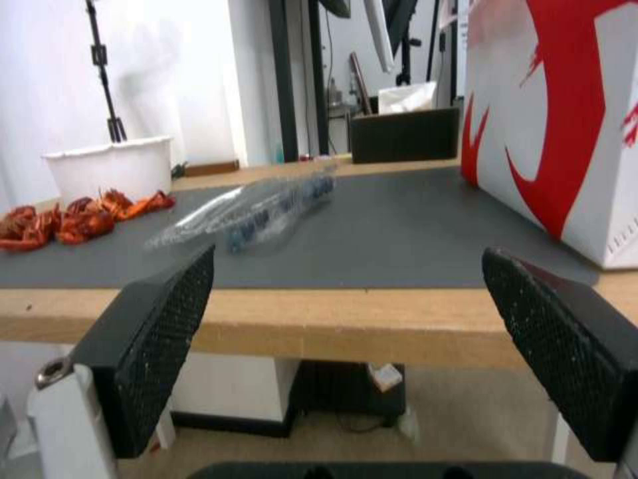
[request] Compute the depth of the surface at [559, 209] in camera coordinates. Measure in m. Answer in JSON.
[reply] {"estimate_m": 0.277}
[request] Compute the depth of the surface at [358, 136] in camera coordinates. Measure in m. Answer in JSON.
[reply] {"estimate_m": 0.768}
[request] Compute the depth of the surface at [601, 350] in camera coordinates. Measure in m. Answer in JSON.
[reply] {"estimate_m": 0.072}
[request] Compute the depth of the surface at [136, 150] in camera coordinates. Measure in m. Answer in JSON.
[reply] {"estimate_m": 0.610}
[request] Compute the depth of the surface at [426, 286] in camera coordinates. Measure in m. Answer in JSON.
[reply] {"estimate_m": 0.259}
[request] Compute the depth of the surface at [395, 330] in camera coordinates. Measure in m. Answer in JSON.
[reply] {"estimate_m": 0.222}
